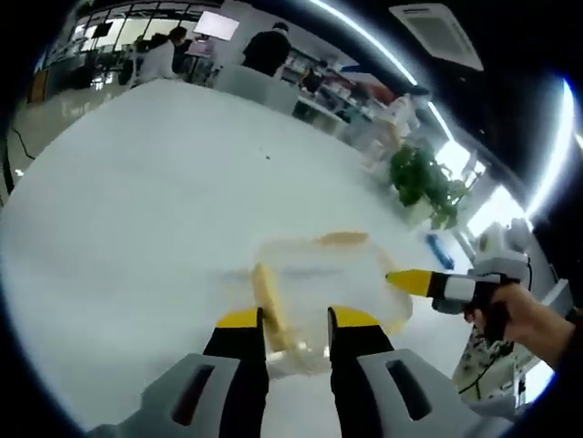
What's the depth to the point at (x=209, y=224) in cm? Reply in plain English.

21.2 cm.

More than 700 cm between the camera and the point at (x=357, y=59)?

no

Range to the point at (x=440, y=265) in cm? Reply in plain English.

I'd say 55.5 cm.

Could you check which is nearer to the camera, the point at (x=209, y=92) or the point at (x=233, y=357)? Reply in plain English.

Closer: the point at (x=233, y=357)

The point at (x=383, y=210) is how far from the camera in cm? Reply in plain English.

That's 56.8 cm.

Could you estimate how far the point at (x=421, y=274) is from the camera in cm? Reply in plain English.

It's 16.2 cm away.

